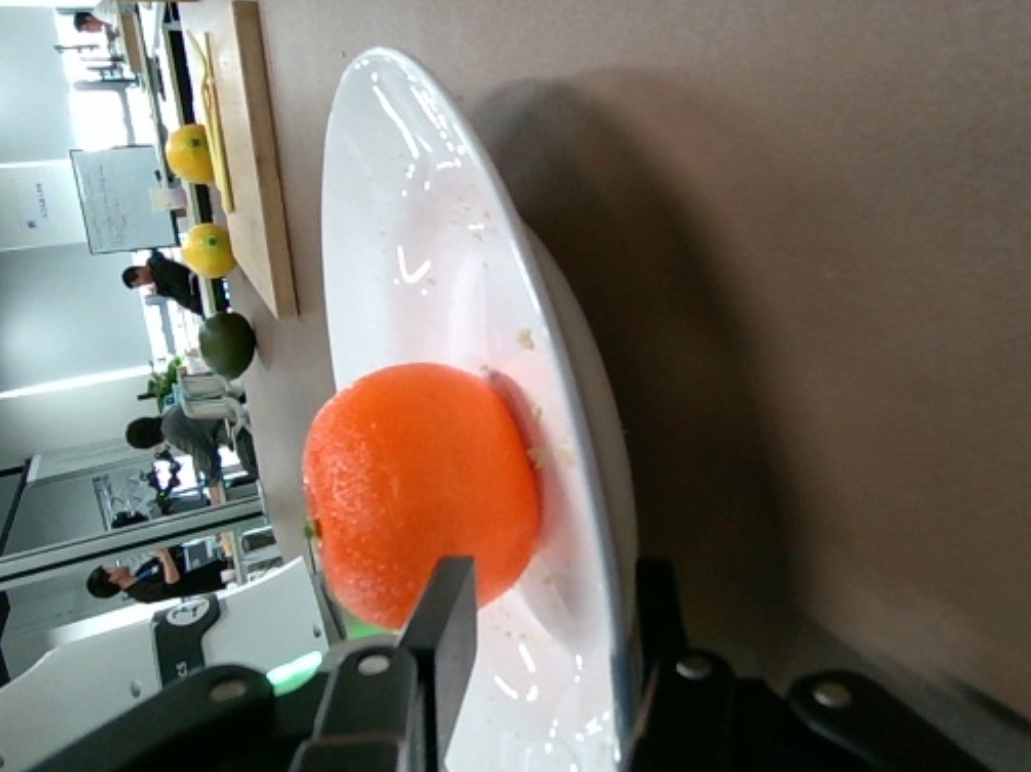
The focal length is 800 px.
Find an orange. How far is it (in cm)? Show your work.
Pixel: (419, 474)
Opposite edges: (312, 520), (527, 459)
Apparent size = √((527 − 312)² + (520 − 459)²) = 223 px
True size ≈ 6.0 cm
Distance = focal length × true size ÷ apparent size = 800 × 6.0 ÷ 223 = 21.5 cm
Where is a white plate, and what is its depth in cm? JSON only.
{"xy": [435, 273], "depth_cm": 25.9}
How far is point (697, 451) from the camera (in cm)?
16.4
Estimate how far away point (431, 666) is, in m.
0.128
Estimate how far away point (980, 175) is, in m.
0.099
